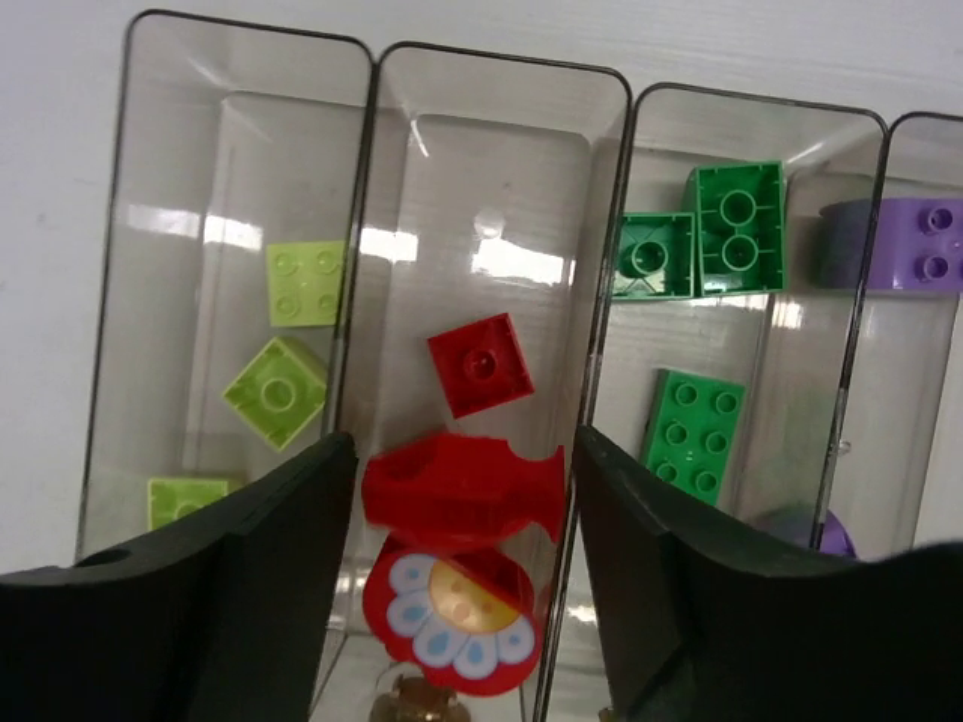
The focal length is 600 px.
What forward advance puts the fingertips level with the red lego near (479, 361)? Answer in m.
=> Approx. 0.062 m
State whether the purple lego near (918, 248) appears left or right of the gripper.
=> Right
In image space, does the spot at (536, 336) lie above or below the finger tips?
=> Above
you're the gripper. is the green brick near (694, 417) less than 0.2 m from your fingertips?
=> Yes
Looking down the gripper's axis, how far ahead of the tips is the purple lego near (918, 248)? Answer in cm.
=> Approx. 7.7 cm
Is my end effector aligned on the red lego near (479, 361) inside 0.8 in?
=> No
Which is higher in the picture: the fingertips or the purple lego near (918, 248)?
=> The purple lego near (918, 248)
